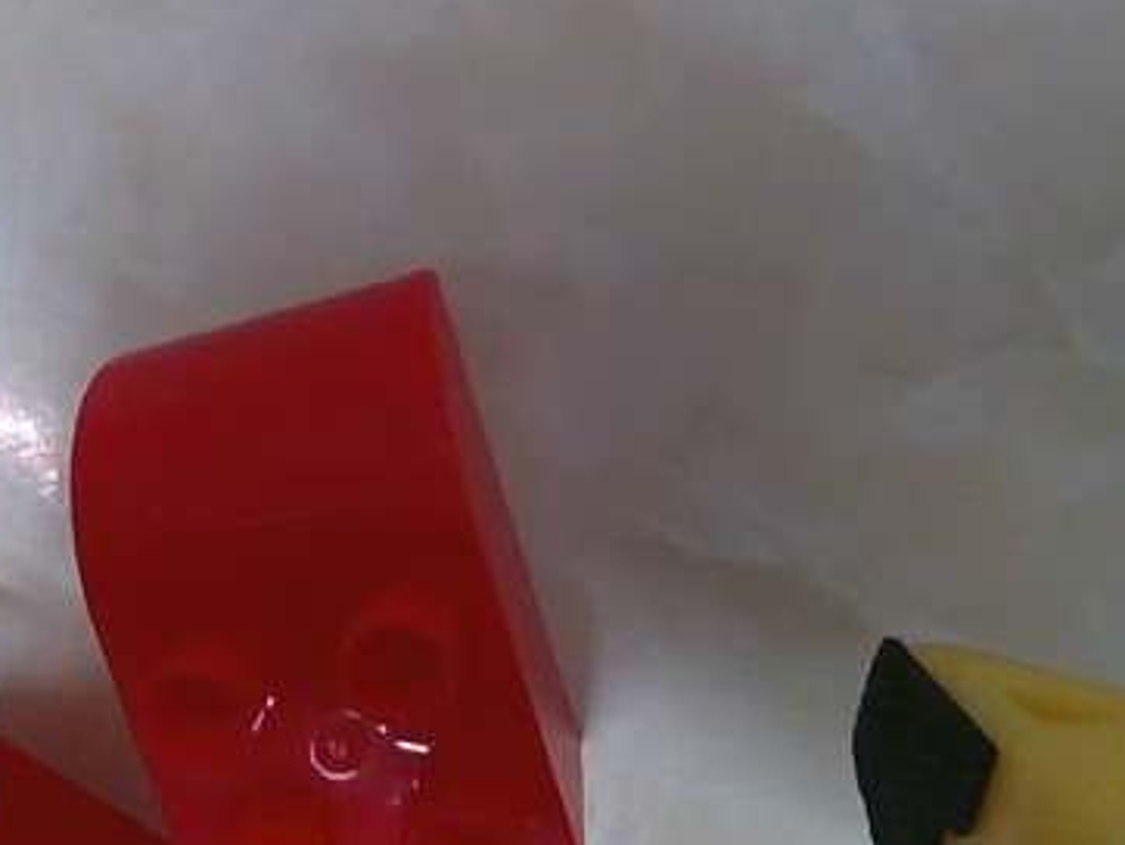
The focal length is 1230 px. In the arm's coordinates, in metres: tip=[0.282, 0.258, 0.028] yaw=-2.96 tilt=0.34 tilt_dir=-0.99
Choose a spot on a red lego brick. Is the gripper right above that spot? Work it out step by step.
Red lego brick: at (318, 576)
Going straight down, the gripper lands at: (418, 708)
Gap right in the image ≈ -0.008 m
Gap up in the image ≈ 0.010 m
Image right, in the arm's axes = (cos(yaw), sin(yaw)) = (cos(-2.96), sin(-2.96)) = (-0.984, -0.181)
Image up, in the arm's axes = (-sin(yaw), cos(yaw)) = (0.181, -0.984)
Move = gap right × image right + gap up × image up = -0.008 × (-0.984, -0.181) + 0.010 × (0.181, -0.984) = (0.010, -0.008) m
Target = tip + move = (0.282, 0.258) + (0.010, -0.008) = (0.292, 0.250) m
Distance to move = √(0.010² + (-0.008)²) = 0.013 m
Lined up (within 0.02 m)? 0.013 < 0.02, so yes
